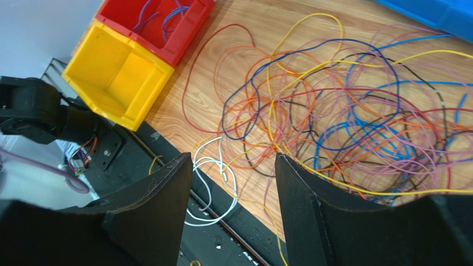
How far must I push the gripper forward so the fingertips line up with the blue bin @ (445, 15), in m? 0.134 meters.
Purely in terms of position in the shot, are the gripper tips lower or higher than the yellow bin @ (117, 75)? The gripper tips are lower in the shot.
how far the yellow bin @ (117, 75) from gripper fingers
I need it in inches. About 16.7 inches from the yellow bin @ (117, 75).
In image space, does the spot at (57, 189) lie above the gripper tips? No.
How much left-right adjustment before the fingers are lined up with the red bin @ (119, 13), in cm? Probably 21.0 centimeters to the left.
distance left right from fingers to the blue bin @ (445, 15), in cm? 19.1 centimeters to the right.
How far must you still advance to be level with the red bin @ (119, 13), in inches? About 14.2 inches, forward only.
